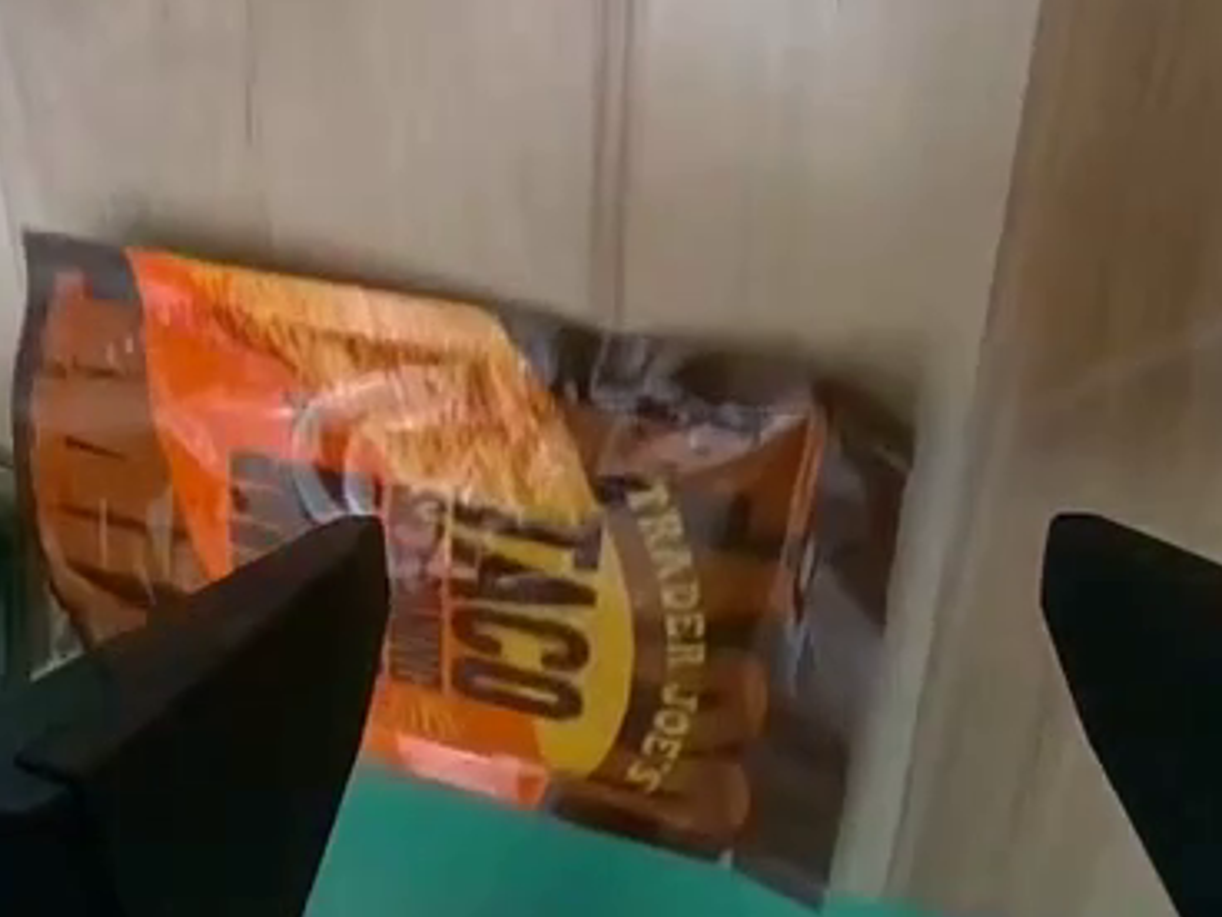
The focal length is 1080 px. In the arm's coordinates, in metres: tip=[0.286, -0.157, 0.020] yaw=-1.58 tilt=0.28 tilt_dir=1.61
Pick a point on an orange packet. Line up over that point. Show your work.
Orange packet: pixel (469, 579)
Going straight down, the gripper lands at: (745, 480)
Gap right in the picture ~ -0.036 m
Gap up in the picture ~ -0.017 m
Picture right, in the arm's axes = (cos(yaw), sin(yaw)) = (cos(-1.58), sin(-1.58)) = (-0.009, -1.000)
Picture up, in the arm's axes = (-sin(yaw), cos(yaw)) = (1.000, -0.009)
Move = gap right * picture right + gap up * picture up = -0.036 * (-0.009, -1.000) + (-0.017) * (1.000, -0.009) = (-0.017, 0.036) m
Target = tip + move = (0.286, -0.157) + (-0.017, 0.036) = (0.269, -0.121) m
Length of the move = sqrt((-0.017)**2 + 0.036**2) = 0.040 m
Already lined up (within 0.02 m)? 0.040 >= 0.02, so no
